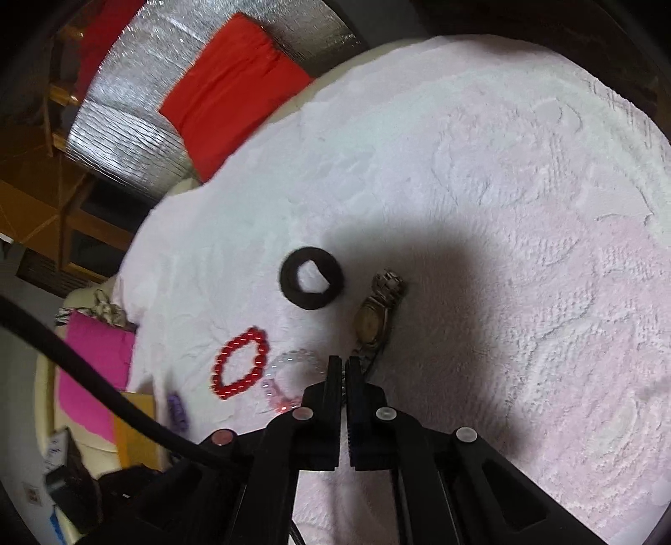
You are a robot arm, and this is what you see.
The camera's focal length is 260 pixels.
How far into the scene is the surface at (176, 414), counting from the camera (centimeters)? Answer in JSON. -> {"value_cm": 24.8}
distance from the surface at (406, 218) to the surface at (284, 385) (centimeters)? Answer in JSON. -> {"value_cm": 13.2}
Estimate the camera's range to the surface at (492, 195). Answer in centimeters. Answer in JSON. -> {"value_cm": 11.6}
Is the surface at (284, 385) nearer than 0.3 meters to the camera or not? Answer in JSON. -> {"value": true}
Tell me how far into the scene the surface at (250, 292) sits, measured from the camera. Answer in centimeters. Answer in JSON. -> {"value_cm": 21.1}
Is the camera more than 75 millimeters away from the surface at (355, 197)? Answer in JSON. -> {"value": true}
